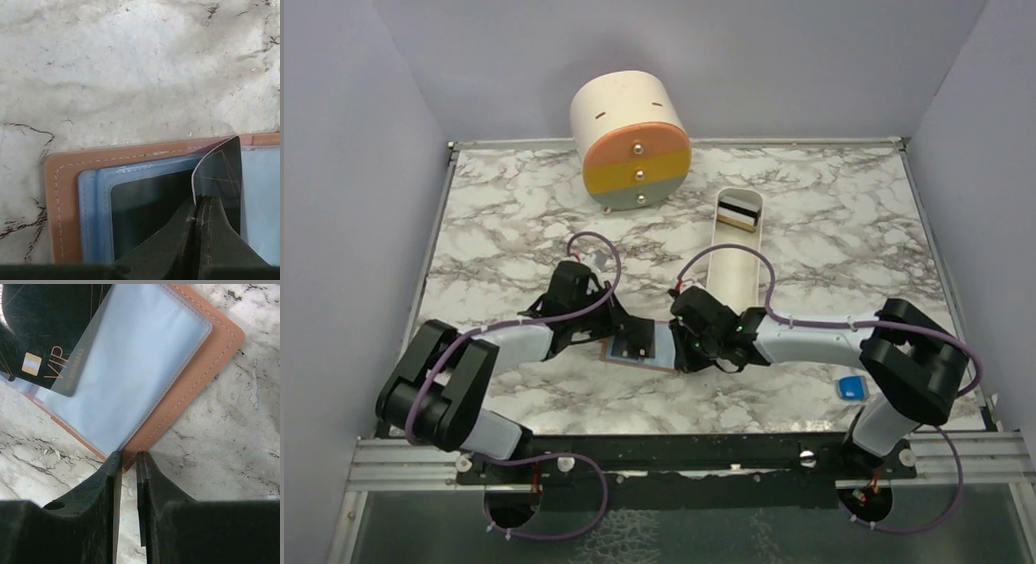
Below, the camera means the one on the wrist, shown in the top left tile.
Question: So how far away from us is the black credit card @ (x=223, y=168) in this picture? (in centimeters) Just the number.
Answer: 16.0

Question: From where the camera is, is the surface at (x=273, y=189) the more distant one compared to the surface at (x=22, y=45)?
Answer: Yes.

Question: From this vantage point, how far off is the surface at (x=141, y=188)? (in centimeters) Just the number.
Answer: 14.3

Question: Can you measure the surface at (x=141, y=188) to the surface at (x=56, y=50)? (in centimeters) Just the number.
Answer: 5.9

Question: The surface at (x=56, y=50): less than 26 cm from camera?
Answer: Yes.

